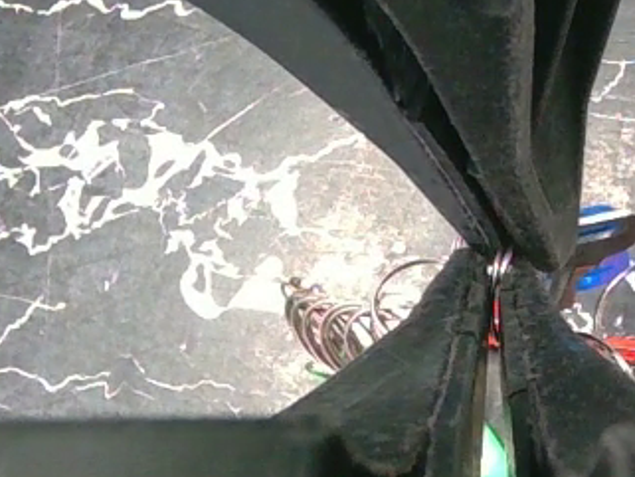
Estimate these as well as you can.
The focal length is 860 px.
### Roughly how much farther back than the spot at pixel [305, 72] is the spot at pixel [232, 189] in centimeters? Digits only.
19.3

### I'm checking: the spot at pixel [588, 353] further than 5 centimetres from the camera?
yes

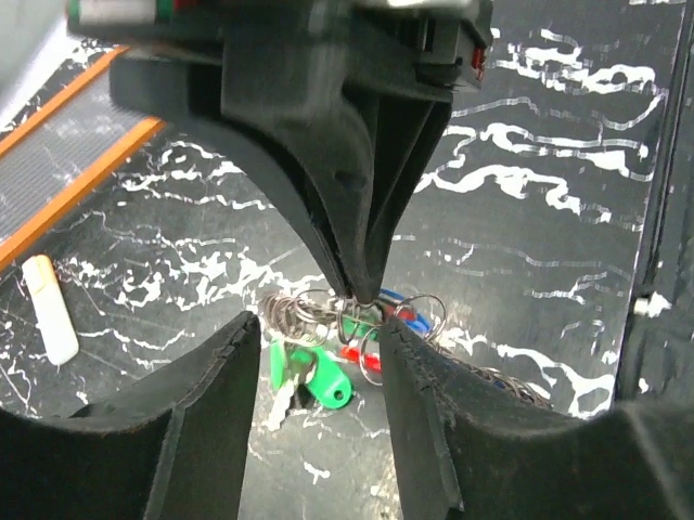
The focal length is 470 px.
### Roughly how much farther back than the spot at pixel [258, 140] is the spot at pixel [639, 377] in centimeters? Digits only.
13.8

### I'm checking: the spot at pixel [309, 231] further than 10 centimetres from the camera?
yes

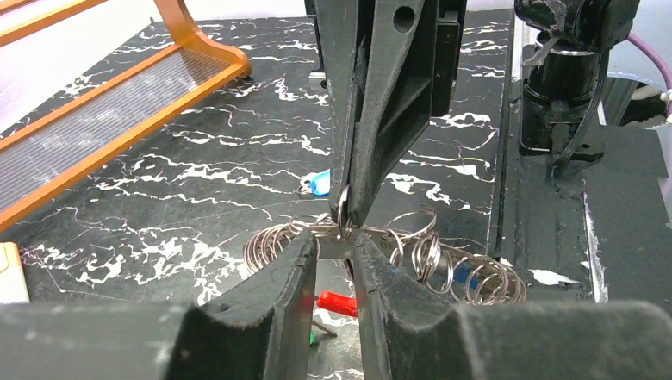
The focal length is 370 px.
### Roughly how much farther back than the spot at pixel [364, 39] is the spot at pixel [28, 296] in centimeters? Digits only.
18.7

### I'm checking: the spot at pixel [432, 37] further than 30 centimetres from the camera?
no

